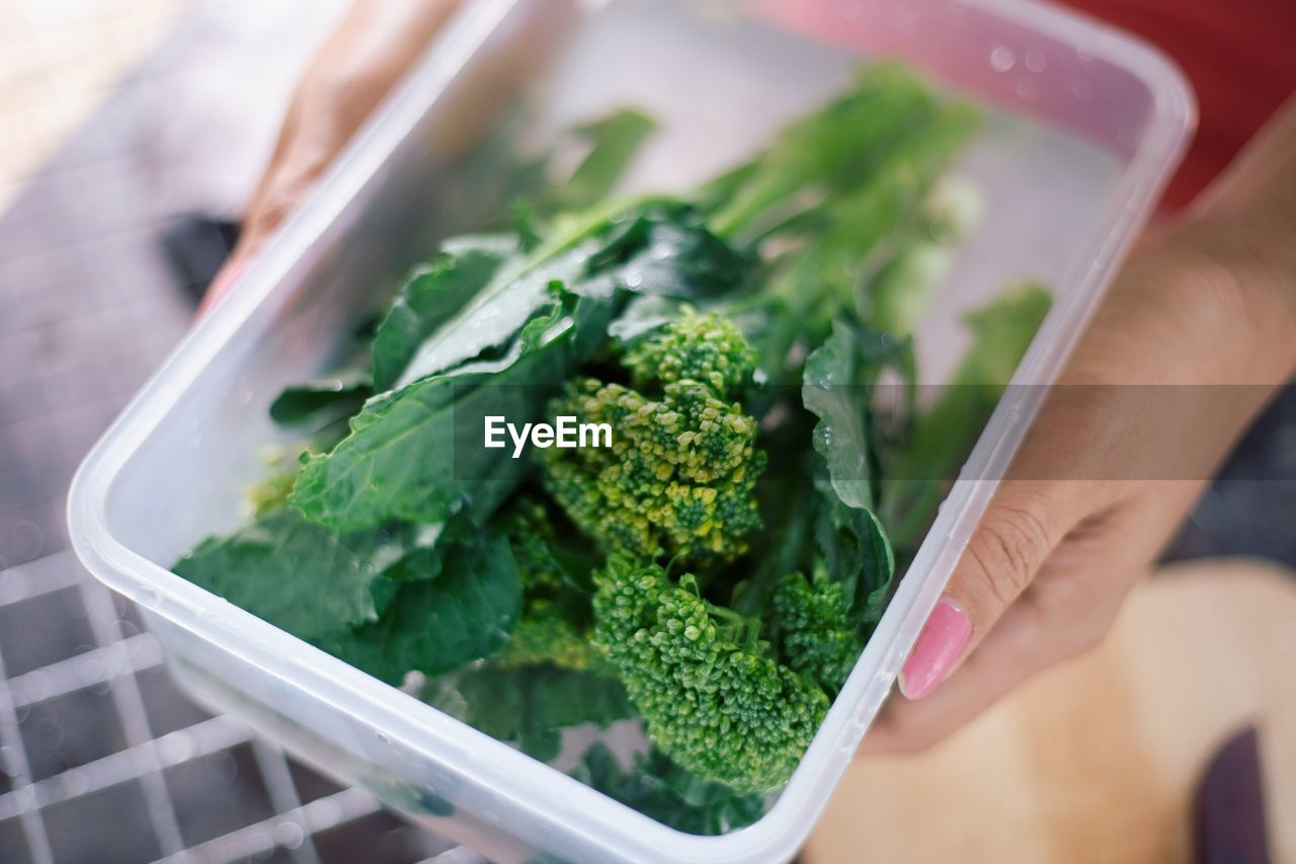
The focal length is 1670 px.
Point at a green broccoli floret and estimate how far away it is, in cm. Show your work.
Pixel: (665, 448)
Endpoints: (632, 551), (709, 315)
Size in the image = sqrt((709 - 632)**2 + (551 - 315)**2) = 248 px
Physical size ~ 4.8 cm
Distance from the camera = focal length * physical size / size in the image = 1670 * 4.8 / 248 = 32.3 cm
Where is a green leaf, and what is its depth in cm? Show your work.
Pixel: (437, 438)
Endpoints: (318, 521), (574, 328)
Size in the image = sqrt((574 - 318)**2 + (521 - 328)**2) = 321 px
Physical size ~ 6.3 cm
Distance from the camera = focal length * physical size / size in the image = 1670 * 6.3 / 321 = 32.8 cm
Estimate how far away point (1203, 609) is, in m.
0.435
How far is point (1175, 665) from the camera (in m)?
0.427
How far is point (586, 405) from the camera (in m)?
0.327
